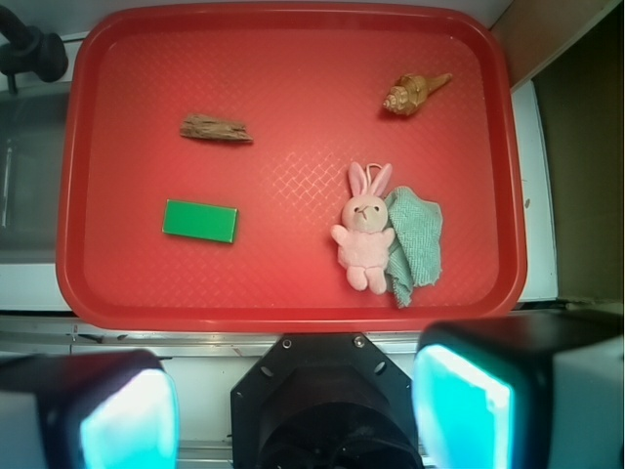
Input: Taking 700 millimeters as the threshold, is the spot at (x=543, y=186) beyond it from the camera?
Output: No
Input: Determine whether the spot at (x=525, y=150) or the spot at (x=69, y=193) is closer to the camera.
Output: The spot at (x=69, y=193)
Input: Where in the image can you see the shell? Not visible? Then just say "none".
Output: (x=415, y=95)
